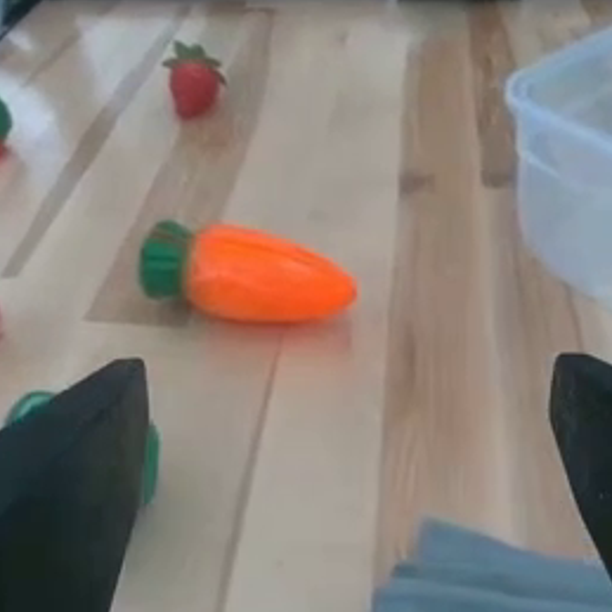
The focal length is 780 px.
Suppose another picture is butted against this photo's left edge. Is the grey cloth @ x=490, y=606 nearer that shared border than the opposite edge?
no
If you push the strawberry @ x=194, y=67 toward the centre of the photo, on which side of it are you, left or right?
left
Suppose a robot drags the grey cloth @ x=490, y=606 a little to the right. Relative to the image, is that away from the centre or toward the centre?
away from the centre
The strawberry @ x=194, y=67 gets reached by a sideways scan starting at the image centre if the scan goes which way, left or right?
left
